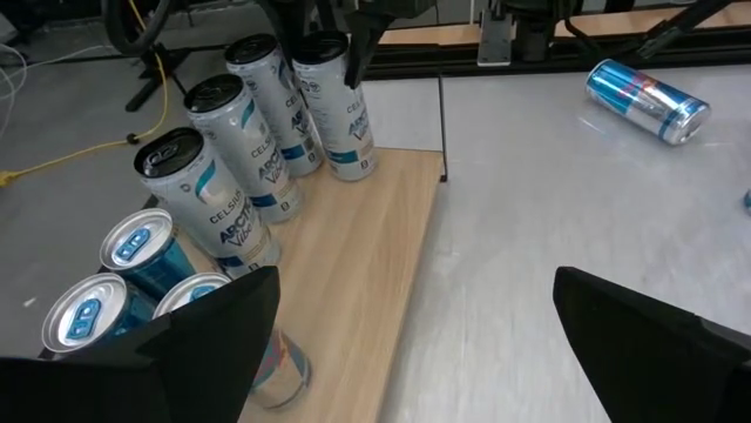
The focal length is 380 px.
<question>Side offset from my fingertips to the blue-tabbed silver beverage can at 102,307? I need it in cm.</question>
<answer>17.8 cm to the left or so.</answer>
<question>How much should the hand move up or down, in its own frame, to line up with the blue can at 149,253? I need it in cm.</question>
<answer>You'd move 5.2 cm down.</answer>
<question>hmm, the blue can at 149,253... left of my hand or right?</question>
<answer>Left!</answer>
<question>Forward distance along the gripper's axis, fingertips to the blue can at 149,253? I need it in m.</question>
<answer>0.127 m ahead.</answer>
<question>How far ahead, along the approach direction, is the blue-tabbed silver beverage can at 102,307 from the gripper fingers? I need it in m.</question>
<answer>0.099 m or so.</answer>
